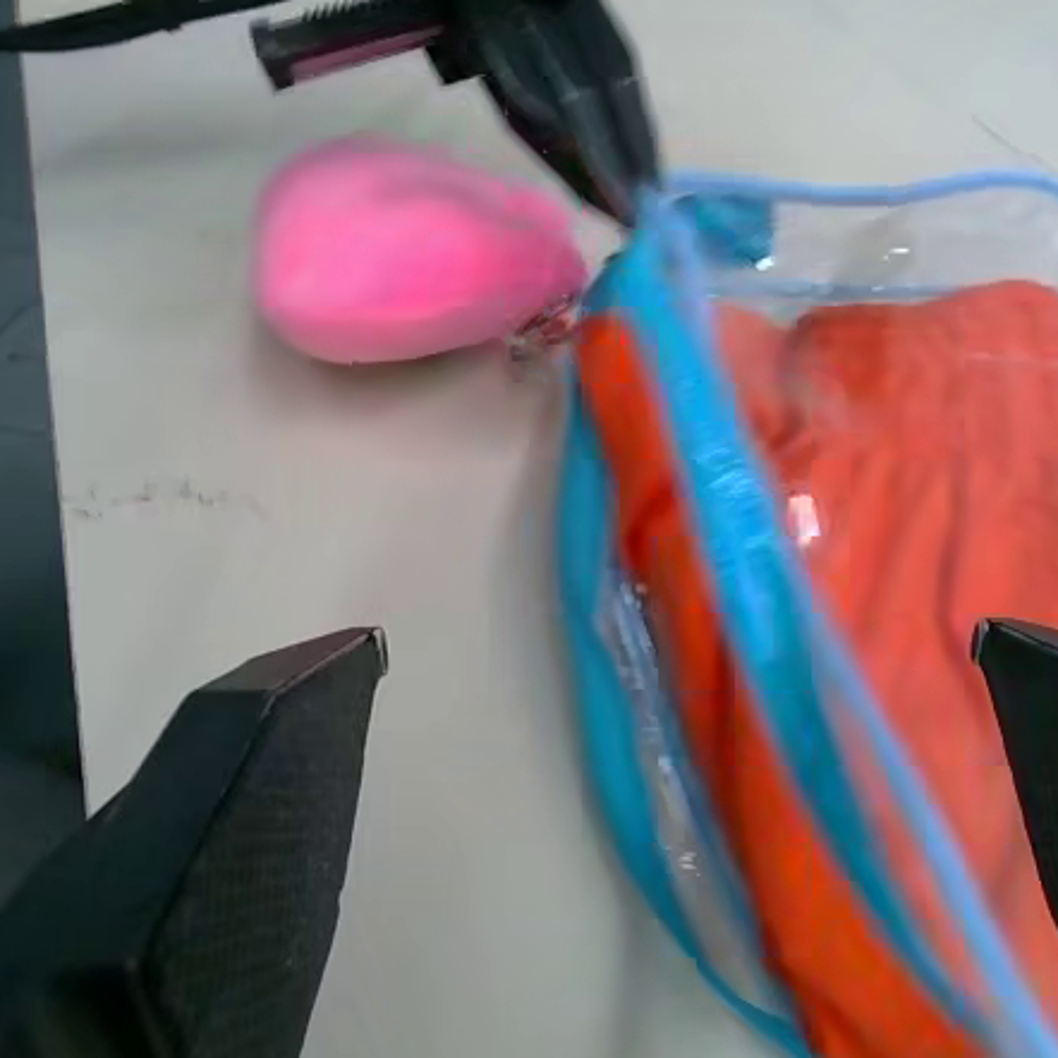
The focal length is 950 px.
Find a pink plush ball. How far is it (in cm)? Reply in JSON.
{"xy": [396, 252], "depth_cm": 24.8}
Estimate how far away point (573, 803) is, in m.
0.211
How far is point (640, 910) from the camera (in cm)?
19.6
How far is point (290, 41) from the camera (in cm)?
24.0
